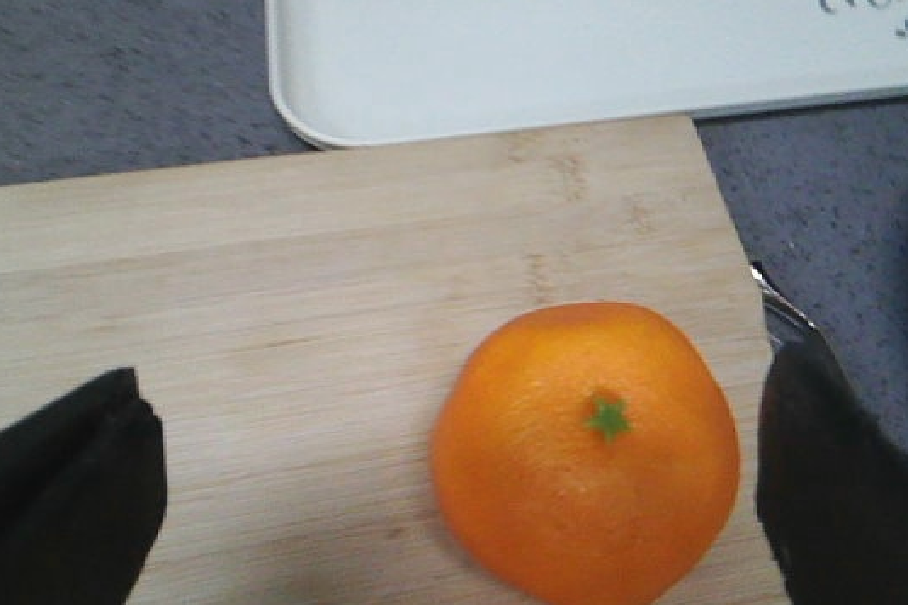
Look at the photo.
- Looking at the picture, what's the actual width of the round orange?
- 2.7 inches.
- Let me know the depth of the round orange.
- 7.2 inches.
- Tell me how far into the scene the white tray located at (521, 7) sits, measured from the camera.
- 13.8 inches.
